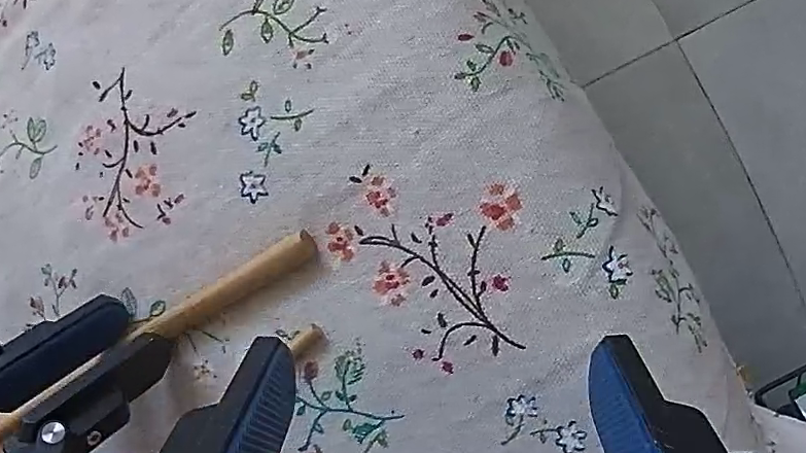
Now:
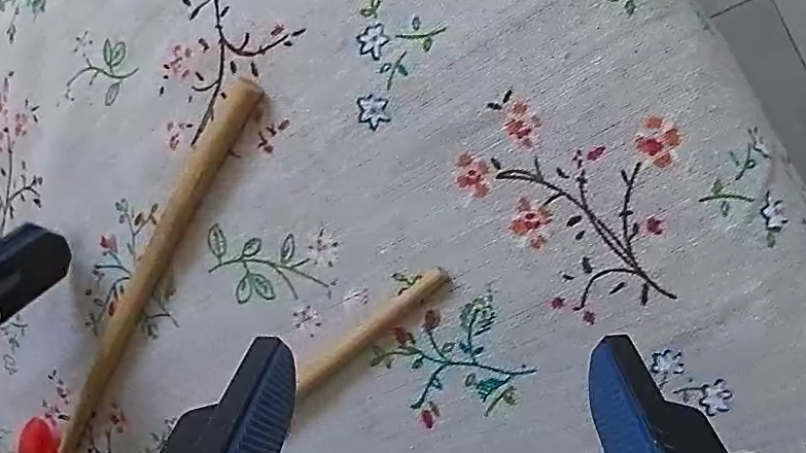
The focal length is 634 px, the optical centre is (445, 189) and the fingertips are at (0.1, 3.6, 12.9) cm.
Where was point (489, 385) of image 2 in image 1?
[364, 429]
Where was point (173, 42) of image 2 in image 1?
[86, 122]
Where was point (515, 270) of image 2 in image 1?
[379, 325]
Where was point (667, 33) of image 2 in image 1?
[511, 106]
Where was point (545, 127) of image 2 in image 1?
[399, 197]
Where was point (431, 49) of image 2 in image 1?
[301, 129]
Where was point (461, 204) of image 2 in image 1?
[331, 267]
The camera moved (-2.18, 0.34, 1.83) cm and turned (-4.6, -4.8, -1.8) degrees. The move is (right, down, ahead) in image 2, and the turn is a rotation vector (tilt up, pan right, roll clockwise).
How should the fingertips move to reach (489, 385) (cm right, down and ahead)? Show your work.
Match in image 1: (364, 429)
Lens distortion: too large to triangulate
Depth by eye ~ 15.7 cm
Right of the camera = (x - centre x) * depth / focal length = (489 - 445) * 15.7 / 634 = 1.1 cm
Down from the camera = (y - centre y) * depth / focal length = (385 - 189) * 15.7 / 634 = 4.9 cm
Offset = (right, down, depth) - fingertips = (1.1, 4.9, 15.7) - (0.1, 3.6, 12.9) = (1.0, 1.3, 2.8) cm
Would the fingertips close on that exact spot? no
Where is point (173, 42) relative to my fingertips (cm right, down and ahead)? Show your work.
Match in image 1: (86, 122)
Lens distortion: too large to triangulate
Depth by eye ~ 18.1 cm
Right of the camera ~ -8.5 cm
Down from the camera ~ -4.6 cm
Offset = (right, down, depth) - fingertips = (-8.5, -4.6, 18.1) - (0.1, 3.6, 12.9) = (-8.6, -8.2, 5.2) cm
Would the fingertips close on that exact spot? no
